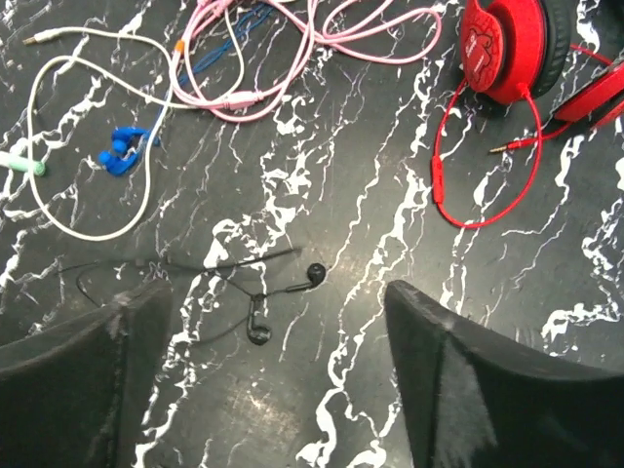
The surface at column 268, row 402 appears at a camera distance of 34.2 centimetres.
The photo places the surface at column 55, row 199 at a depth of 38.0 centimetres.
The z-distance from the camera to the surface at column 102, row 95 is 40.0 centimetres.
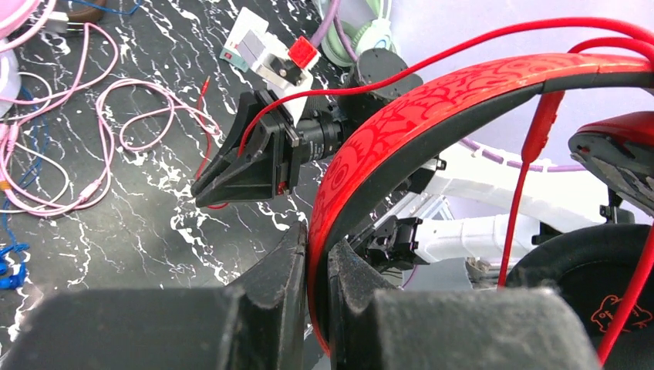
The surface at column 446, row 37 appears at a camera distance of 68.1 centimetres.
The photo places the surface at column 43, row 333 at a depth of 3.1 centimetres.
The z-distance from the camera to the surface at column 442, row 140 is 9.4 centimetres.
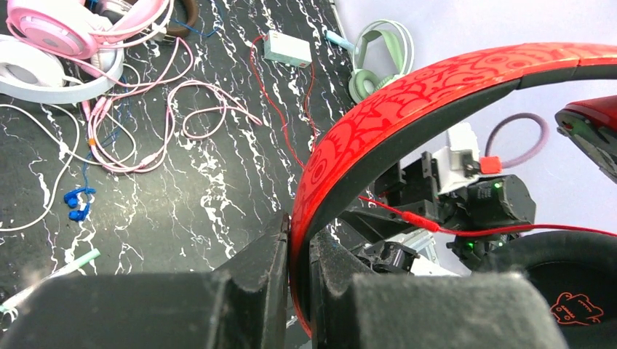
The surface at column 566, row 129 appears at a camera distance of 13.3 centimetres.
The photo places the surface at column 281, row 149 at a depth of 70.6 centimetres.
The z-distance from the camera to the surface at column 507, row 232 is 38.9 centimetres.
